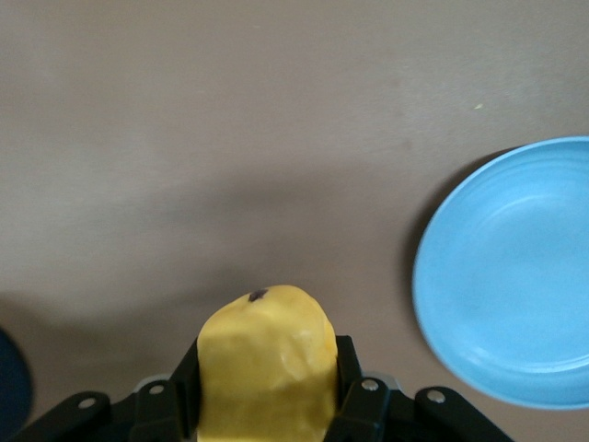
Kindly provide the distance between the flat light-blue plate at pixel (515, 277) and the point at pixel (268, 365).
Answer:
9.0 in
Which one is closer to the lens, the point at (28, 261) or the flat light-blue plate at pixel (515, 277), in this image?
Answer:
the flat light-blue plate at pixel (515, 277)
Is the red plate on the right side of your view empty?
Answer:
The plate on the right is light blue rather than red, and it looks empty.
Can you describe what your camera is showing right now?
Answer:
A lumpy yellow object with a dark spot sits between black gripper fingers above a plain brownish-grey surface, with a light-blue plate to the right and part of a dark round object at the lower left.
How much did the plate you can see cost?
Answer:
I can't tell from the image.
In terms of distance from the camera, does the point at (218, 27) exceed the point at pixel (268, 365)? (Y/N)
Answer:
Y
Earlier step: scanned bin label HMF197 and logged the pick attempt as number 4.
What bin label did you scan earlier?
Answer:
HMF197
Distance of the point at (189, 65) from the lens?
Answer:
10.8 in
